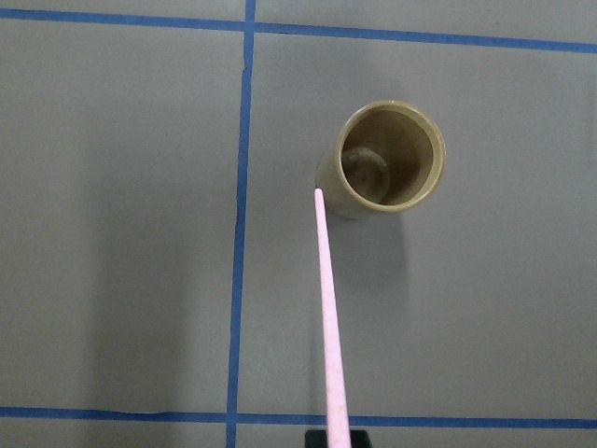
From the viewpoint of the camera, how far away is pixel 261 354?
43.7 cm

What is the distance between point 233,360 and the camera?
435 mm

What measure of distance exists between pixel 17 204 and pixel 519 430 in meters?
0.560

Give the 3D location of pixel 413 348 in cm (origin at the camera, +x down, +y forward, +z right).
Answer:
(13.0, 44.5, 11.7)

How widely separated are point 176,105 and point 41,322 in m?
0.254

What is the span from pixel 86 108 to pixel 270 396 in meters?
0.344

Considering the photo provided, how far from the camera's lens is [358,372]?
0.441 m

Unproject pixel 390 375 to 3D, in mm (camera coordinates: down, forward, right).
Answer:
(157, 442, 93)

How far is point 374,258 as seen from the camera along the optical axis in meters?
0.446

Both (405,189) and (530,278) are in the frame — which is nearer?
(405,189)

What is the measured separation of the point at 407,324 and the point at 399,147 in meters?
0.184

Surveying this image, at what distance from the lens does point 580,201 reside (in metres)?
0.459

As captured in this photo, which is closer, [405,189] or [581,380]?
[405,189]

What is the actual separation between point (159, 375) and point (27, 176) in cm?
23.8

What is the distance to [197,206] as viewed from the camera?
43.7 cm

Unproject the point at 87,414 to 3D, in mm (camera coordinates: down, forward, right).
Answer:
(190, 425, -210)

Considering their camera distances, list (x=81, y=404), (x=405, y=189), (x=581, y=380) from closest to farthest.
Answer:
(x=405, y=189), (x=81, y=404), (x=581, y=380)

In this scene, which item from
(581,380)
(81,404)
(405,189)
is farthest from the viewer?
(581,380)

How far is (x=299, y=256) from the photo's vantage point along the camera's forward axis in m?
0.442

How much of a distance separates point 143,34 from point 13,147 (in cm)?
17.2

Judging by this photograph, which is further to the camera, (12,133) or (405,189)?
(12,133)

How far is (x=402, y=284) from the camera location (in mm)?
446

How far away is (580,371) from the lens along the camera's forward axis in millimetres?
453
